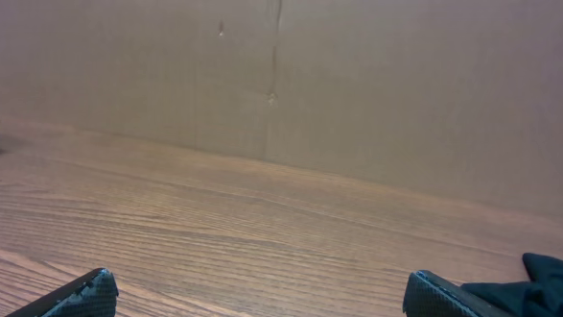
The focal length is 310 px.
(1) teleop check: sideways distance from claw to the dark fabric near (536, 299)? (Unit: cm)
Solution: 28.6 cm to the right
(2) by how far is the dark fabric near (536, 299) above or below the gripper axis in the wrist cam image
(Unit: cm)
Solution: 18.2 cm down
(3) Forward distance along the gripper's axis, fingertips to the dark fabric near (536, 299)? (Unit: cm)
Solution: 16.7 cm
